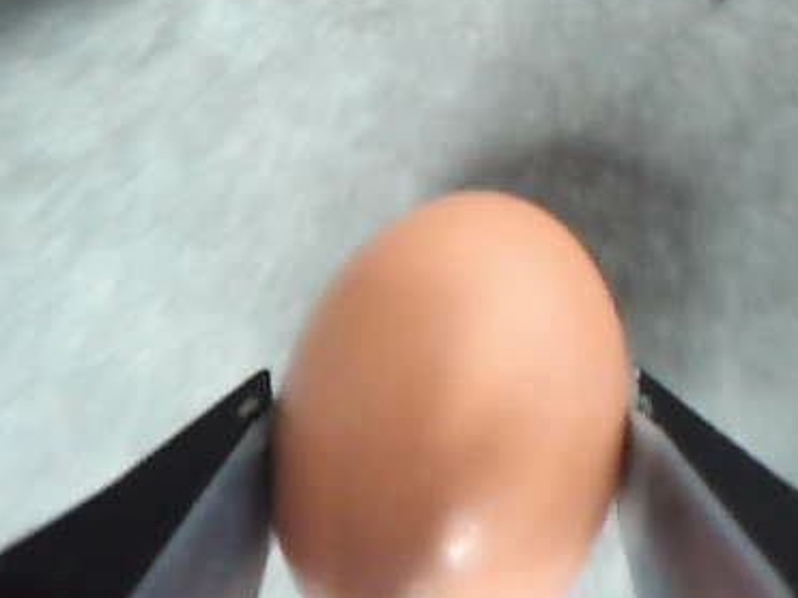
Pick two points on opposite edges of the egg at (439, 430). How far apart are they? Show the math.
True size ≈ 4.0 cm
Endpoints: (274, 430), (624, 430)
Apparent size = 624 - 274 = 350 px
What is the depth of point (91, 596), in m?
0.074
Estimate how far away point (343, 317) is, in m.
0.111
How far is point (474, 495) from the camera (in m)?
0.097
